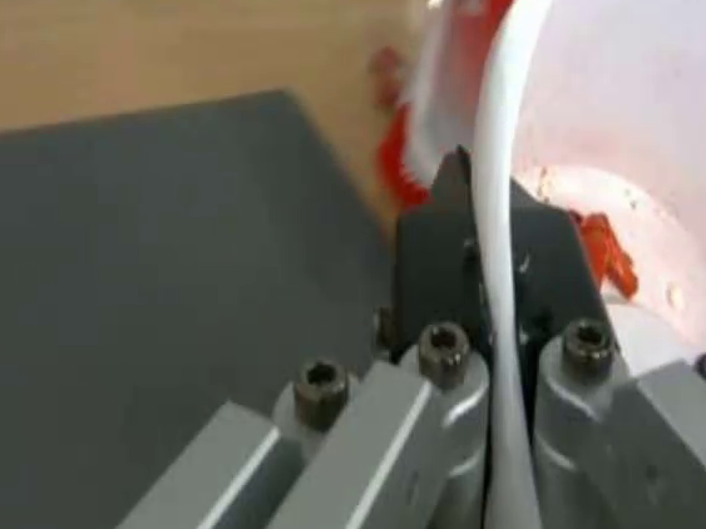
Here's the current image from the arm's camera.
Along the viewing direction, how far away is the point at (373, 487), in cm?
about 7.4 centimetres
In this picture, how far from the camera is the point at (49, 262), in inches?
about 16.8 inches
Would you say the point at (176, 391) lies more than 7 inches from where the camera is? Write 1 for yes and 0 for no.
1
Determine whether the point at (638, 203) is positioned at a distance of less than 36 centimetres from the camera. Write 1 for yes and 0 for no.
1
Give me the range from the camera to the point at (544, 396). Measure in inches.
about 3.6 inches
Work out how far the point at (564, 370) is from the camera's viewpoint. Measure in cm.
about 9.2 centimetres
